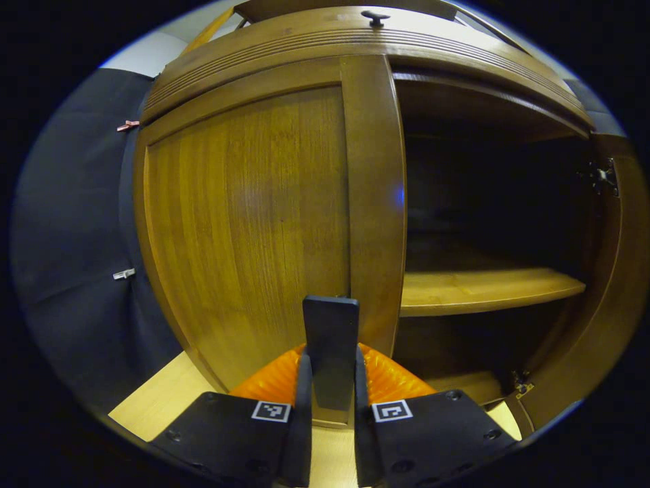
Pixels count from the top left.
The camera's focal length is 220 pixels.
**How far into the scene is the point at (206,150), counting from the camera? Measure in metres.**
About 0.148 m

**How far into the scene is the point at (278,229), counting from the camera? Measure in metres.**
About 0.154 m

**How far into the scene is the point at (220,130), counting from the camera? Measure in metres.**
About 0.141 m

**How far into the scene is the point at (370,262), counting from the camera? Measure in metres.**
About 0.137 m

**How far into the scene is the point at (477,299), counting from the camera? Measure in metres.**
About 0.155 m

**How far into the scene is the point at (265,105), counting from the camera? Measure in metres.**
About 0.128 m

